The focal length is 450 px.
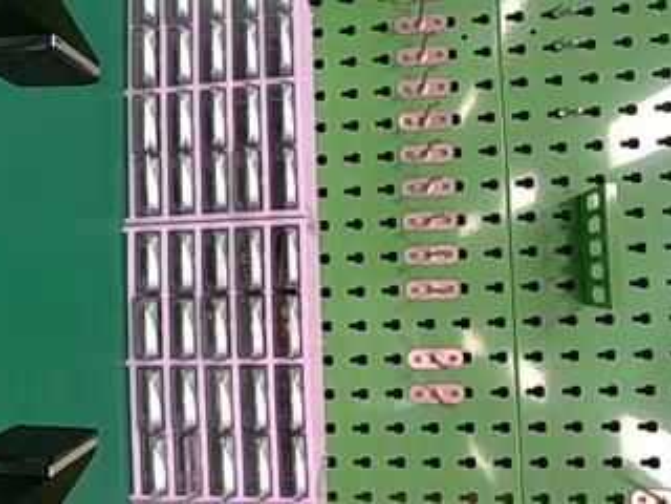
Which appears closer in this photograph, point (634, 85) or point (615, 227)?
point (615, 227)

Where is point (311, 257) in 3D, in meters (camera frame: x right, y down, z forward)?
(-0.032, 0.007, 0.594)

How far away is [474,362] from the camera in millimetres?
653

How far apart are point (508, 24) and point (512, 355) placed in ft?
1.595

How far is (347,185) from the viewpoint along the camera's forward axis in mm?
680

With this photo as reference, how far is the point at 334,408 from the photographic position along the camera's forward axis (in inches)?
26.12

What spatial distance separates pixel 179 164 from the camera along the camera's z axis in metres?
0.546

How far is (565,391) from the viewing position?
64.7cm

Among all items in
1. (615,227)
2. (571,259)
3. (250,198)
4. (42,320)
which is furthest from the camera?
(571,259)

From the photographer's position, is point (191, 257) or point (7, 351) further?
point (191, 257)

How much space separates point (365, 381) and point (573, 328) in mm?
303

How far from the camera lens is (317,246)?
0.647 metres

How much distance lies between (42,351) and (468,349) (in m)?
0.525

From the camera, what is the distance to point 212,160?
54.0 centimetres

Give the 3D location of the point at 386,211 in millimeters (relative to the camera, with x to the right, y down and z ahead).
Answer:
(75, -60, 674)

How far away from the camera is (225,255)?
1.734ft

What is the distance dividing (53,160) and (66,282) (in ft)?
0.386

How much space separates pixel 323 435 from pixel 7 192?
1.555 feet

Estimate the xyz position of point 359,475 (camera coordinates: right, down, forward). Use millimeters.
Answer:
(35, 326, 656)

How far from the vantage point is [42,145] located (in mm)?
407

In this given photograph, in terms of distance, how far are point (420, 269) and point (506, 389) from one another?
0.211 metres

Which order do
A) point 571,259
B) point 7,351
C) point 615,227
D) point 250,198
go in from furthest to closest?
point 571,259, point 615,227, point 250,198, point 7,351

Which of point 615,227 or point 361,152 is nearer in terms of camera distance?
point 615,227
